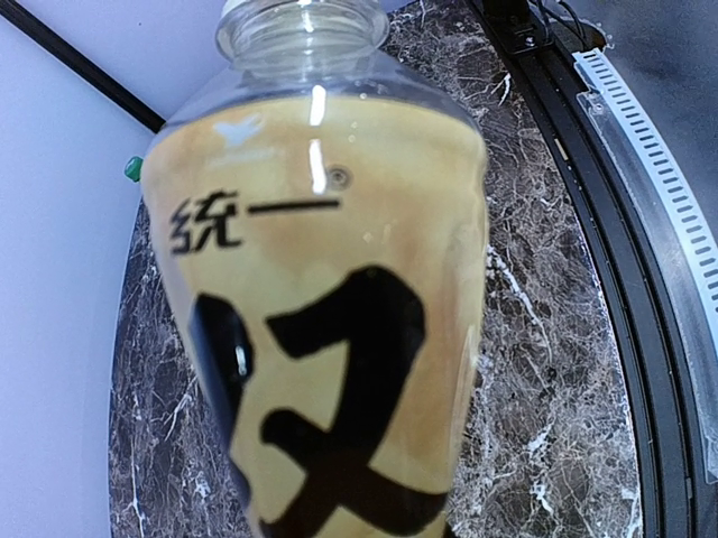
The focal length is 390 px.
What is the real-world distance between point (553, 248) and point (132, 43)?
0.852 m

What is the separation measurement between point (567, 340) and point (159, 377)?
510 millimetres

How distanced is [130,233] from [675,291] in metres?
0.874

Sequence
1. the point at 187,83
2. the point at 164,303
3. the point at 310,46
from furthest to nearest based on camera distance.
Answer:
the point at 187,83 → the point at 164,303 → the point at 310,46

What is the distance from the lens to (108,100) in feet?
2.313

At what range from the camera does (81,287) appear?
57.7cm

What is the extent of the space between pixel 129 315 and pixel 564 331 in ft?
2.081

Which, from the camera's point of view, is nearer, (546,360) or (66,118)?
(546,360)

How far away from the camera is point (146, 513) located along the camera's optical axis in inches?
16.53

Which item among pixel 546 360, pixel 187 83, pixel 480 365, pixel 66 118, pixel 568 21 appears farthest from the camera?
pixel 187 83

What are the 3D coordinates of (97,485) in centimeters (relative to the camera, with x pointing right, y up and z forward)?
(-42.7, -36.4, 48.1)

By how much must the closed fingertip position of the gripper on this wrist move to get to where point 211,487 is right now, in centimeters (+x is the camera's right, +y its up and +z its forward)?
(-16.7, -20.5, 29.7)

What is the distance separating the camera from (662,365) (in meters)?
0.235

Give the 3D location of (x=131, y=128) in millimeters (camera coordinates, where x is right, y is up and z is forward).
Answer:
(-510, 332, 760)

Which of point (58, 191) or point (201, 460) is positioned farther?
point (58, 191)

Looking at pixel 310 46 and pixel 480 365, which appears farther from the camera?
pixel 480 365

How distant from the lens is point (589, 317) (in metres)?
0.281

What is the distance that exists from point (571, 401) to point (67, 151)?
34.51 inches

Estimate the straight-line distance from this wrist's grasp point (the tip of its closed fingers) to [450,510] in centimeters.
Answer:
25.2

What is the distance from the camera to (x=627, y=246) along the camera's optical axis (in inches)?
11.08

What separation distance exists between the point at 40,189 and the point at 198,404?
1.608 feet

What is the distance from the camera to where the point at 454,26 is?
48.3 cm

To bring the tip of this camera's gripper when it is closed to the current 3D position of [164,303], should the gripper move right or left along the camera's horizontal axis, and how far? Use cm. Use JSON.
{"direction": "left", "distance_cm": 28.8}

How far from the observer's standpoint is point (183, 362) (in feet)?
1.579

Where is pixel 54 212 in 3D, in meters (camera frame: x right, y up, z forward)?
(-0.536, 0.105, 0.551)

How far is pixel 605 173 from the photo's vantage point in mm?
314

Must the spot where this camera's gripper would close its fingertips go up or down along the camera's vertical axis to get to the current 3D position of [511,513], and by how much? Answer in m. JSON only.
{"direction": "down", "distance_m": 0.145}
